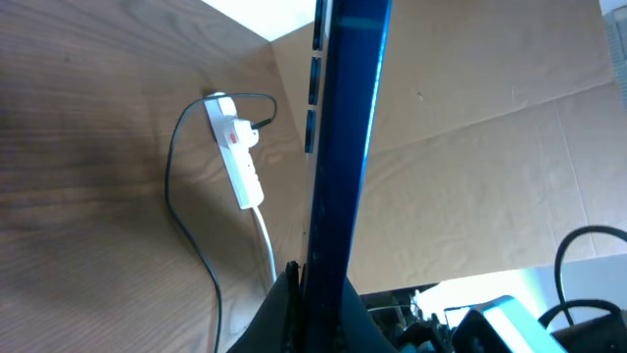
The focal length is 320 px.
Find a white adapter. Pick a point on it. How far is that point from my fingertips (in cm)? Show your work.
Where the fingertips would meet: pixel (313, 289), depth: about 9.5 cm
White adapter: pixel (236, 136), depth: about 52.7 cm
Forward = object depth - fingertip depth = 52.7 - 9.5 = 43.2 cm
Right of the fingertips: about -13.1 cm
Down from the fingertips: about -10.0 cm
Total distance = sqrt(forward^2 + right^2 + down^2) = sqrt(43.2^2 + (-13.1)^2 + (-10.0)^2) = 46.2 cm
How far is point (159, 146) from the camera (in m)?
0.42
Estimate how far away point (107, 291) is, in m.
0.30
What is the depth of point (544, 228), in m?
0.81
